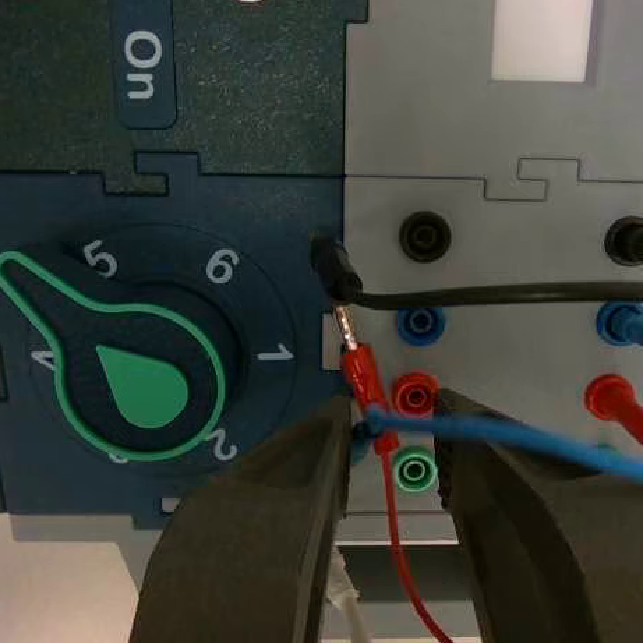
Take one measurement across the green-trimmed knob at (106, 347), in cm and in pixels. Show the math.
True size ≈ 3.9 cm
Endpoints: (82, 435), (125, 285)
Size in the image = √((125 − 82)² + (435 − 285)²) = 156 px
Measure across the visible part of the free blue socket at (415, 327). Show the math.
True size ≈ 1.3 cm
Endpoints: (398, 327), (444, 327)
Size in the image = 444 − 398 = 46 px
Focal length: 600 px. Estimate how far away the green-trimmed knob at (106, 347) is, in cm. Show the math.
Depth = focal length × true size / size in the image = 600 × 3.9 / 156 = 15.0 cm
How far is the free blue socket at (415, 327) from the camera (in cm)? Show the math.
Depth = focal length × true size / size in the image = 600 × 1.3 / 46 = 17.0 cm
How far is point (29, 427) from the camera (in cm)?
16.7
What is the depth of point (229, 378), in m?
0.15
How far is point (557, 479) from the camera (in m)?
0.09
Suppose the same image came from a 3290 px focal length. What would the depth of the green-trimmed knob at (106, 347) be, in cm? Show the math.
Depth = focal length × true size / size in the image = 3290 × 3.9 / 156 = 82.2 cm
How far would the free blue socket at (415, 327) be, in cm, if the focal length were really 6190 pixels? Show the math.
Depth = focal length × true size / size in the image = 6190 × 1.3 / 46 = 174.9 cm
